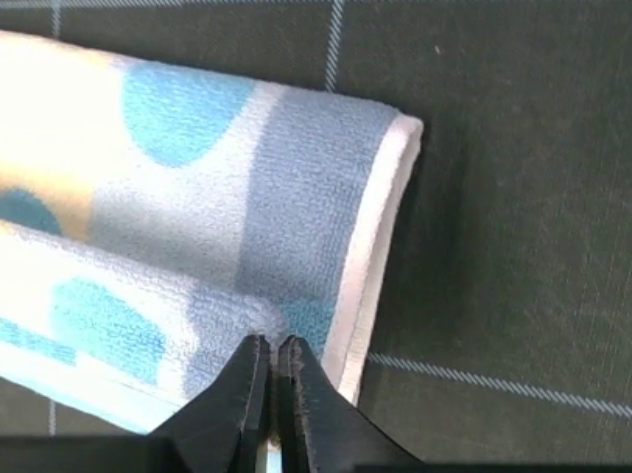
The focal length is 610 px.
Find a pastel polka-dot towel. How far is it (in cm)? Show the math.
Pixel: (77, 221)
Opposite edges: (42, 392), (108, 53)
Span in pixels = sqrt((108 - 42)^2 + (392 - 53)^2) = 345 px
True span: about 12.4 cm
Distance from the camera = focal length * true span / span in pixels = 610 * 12.4 / 345 = 21.9 cm
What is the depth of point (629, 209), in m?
0.159
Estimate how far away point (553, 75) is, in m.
0.161
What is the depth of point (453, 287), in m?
0.181
